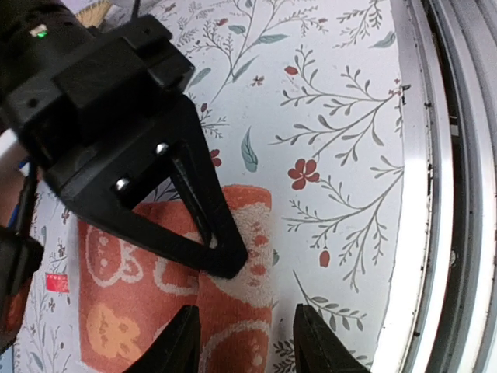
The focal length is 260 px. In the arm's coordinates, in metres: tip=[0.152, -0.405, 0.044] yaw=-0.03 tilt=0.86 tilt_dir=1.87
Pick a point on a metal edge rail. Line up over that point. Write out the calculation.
Metal edge rail: at (451, 345)
Spot straight below the gripper: (266, 309)
Gap right in the image ≈ 0.101 m
Gap up in the image ≈ -0.035 m
Image right, in the arm's axes = (cos(yaw), sin(yaw)) = (cos(-0.03), sin(-0.03)) = (1.000, -0.030)
Image up, in the arm's axes = (-sin(yaw), cos(yaw)) = (0.030, 1.000)
Move = gap right × image right + gap up × image up = 0.101 × (1.000, -0.030) + (-0.035) × (0.030, 1.000) = (0.100, -0.038) m
New position = tip + move = (0.152, -0.405) + (0.100, -0.038) = (0.252, -0.443) m
Distance to move = √(0.100² + (-0.038)²) = 0.107 m
Lined up before the move (within 0.02 m)? 0.107 ≥ 0.02, so no
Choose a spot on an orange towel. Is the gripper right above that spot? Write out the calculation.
Orange towel: at (133, 291)
Spot straight below the gripper: (266, 309)
Gap right in the image ≈ -0.083 m
Gap up in the image ≈ 0.005 m
Image right, in the arm's axes = (cos(yaw), sin(yaw)) = (cos(-0.03), sin(-0.03)) = (1.000, -0.030)
Image up, in the arm's axes = (-sin(yaw), cos(yaw)) = (0.030, 1.000)
Move = gap right × image right + gap up × image up = -0.083 × (1.000, -0.030) + 0.005 × (0.030, 1.000) = (-0.083, 0.007) m
New position = tip + move = (0.152, -0.405) + (-0.083, 0.007) = (0.069, -0.398) m
Distance to move = √((-0.083)² + 0.007²) = 0.083 m
Lined up (within 0.02 m)? 0.083 ≥ 0.02, so no
